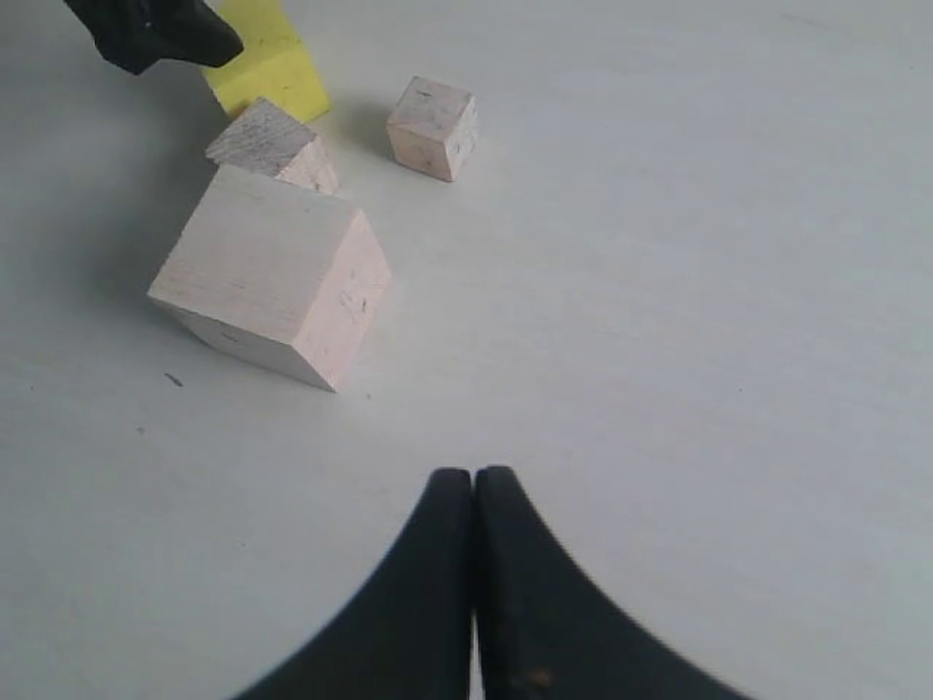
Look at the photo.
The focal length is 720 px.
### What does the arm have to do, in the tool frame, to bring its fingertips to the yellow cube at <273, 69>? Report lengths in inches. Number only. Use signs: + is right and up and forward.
[-4.4, 2.6, 14.0]

